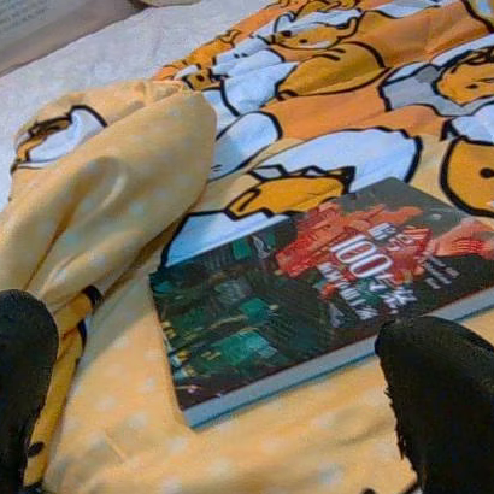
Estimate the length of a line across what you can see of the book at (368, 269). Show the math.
Actual span ~ 19.5 cm
Edge pixels: (167, 351), (483, 224)
Apparent span = sqrt((483 - 167)**2 + (351 - 224)**2) = 341 px
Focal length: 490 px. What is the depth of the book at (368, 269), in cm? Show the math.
Depth = focal length * actual span / apparent span = 490 * 19.5 / 341 = 28.0 cm
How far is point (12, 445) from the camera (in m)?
0.077
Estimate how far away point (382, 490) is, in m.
0.202
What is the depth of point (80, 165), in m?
0.331
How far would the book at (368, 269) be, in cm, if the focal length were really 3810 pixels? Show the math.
Depth = focal length * actual span / apparent span = 3810 * 19.5 / 341 = 217.9 cm
